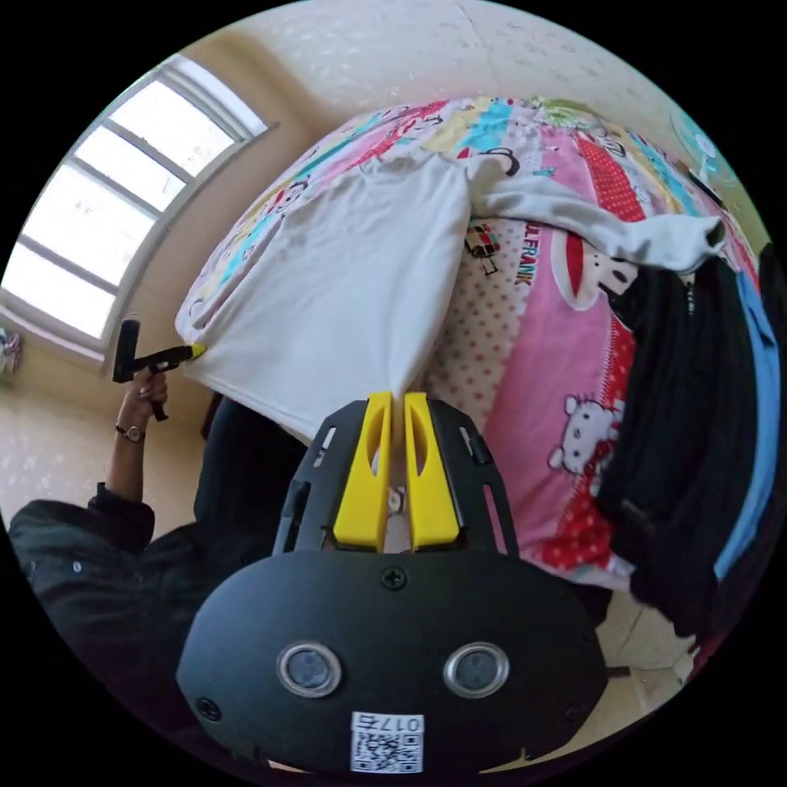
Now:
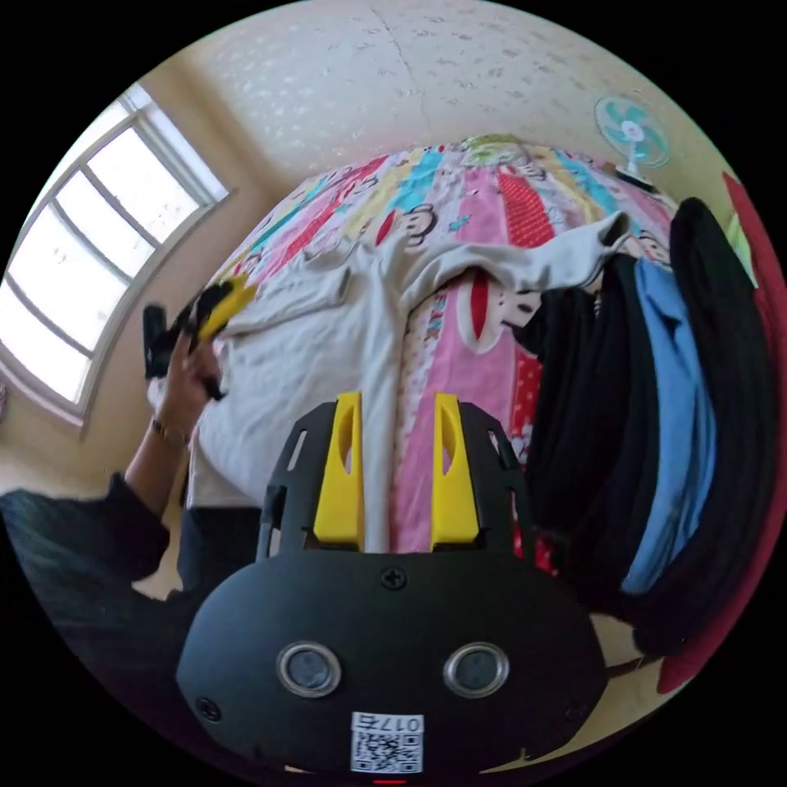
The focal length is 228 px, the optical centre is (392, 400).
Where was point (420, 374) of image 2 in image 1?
[511, 319]
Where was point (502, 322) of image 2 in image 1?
[598, 284]
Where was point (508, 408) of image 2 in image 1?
[603, 377]
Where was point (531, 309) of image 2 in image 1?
[626, 279]
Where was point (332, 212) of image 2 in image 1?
[391, 144]
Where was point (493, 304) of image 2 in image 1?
[588, 263]
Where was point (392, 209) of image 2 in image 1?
[464, 147]
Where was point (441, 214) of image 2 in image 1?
[522, 161]
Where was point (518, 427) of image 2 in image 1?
[610, 399]
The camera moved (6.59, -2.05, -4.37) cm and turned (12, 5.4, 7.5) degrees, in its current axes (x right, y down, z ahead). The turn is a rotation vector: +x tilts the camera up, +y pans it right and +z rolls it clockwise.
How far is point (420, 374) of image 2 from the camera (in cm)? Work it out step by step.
Match in image 1: (511, 319)
Lens distortion: too large to triangulate
Depth by eye ~ 30.6 cm
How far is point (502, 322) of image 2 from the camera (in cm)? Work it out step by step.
Match in image 1: (598, 284)
Lens distortion: too large to triangulate
Depth by eye ~ 29.3 cm
